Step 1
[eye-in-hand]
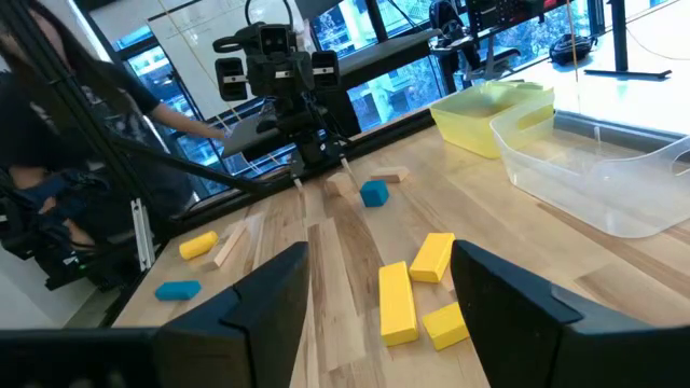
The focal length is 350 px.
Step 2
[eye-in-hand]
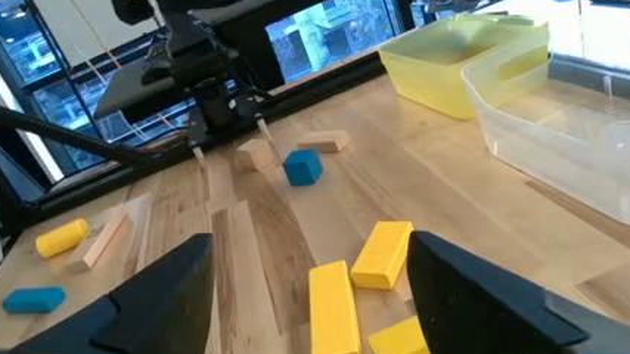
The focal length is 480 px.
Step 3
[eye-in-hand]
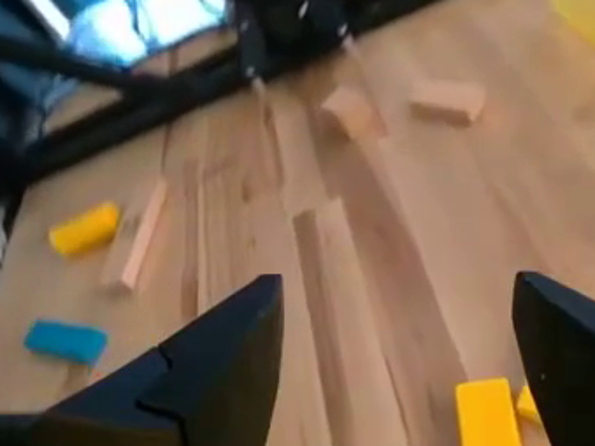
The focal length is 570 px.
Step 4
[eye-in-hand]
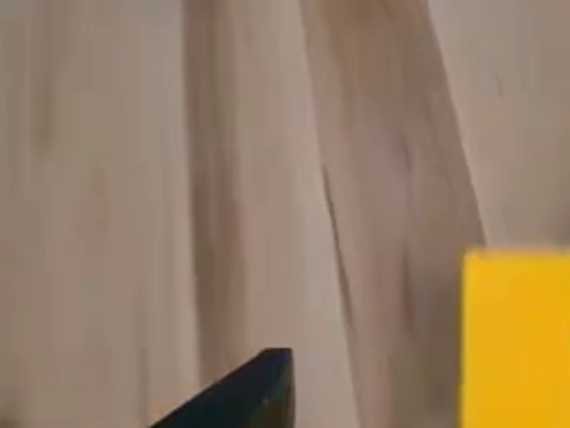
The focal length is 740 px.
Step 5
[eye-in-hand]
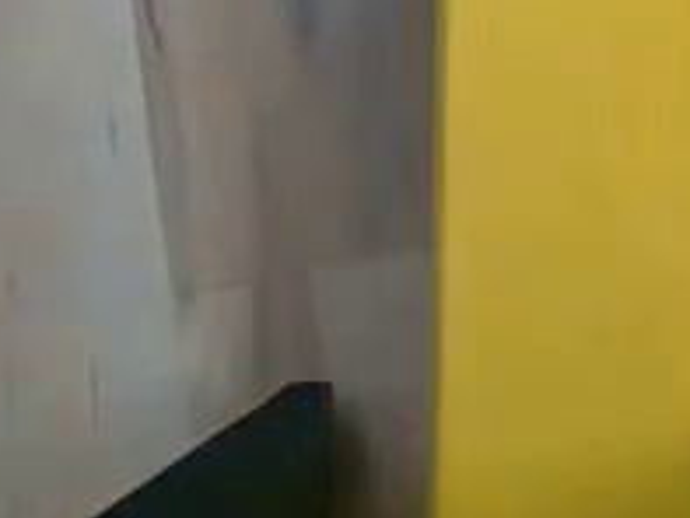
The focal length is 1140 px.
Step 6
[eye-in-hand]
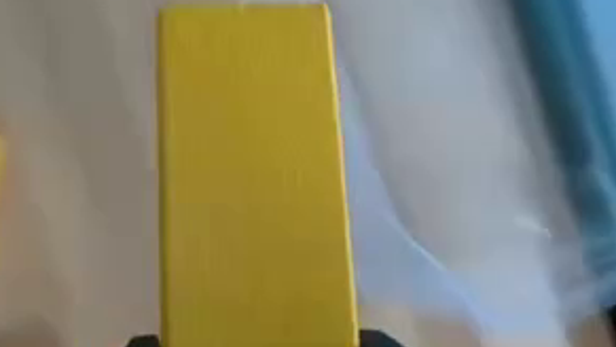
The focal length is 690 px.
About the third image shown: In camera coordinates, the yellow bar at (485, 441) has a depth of 28.9 cm.
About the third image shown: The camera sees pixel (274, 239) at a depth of 46.6 cm.
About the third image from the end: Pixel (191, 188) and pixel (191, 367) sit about 5.9 cm from each other.
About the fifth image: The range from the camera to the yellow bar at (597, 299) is 9.8 cm.
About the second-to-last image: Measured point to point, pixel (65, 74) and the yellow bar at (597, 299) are 6.4 cm apart.
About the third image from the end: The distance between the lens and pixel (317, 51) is 25.5 cm.
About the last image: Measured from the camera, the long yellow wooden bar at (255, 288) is 9.8 cm away.
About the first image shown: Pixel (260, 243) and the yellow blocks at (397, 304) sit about 31.8 cm from each other.
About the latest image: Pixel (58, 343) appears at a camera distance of 22.5 cm.
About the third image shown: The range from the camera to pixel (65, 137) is 69.9 cm.
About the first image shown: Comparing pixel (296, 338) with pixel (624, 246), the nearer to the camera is pixel (296, 338).
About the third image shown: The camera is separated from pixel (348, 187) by 47.0 cm.
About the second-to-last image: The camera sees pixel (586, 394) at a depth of 9.6 cm.
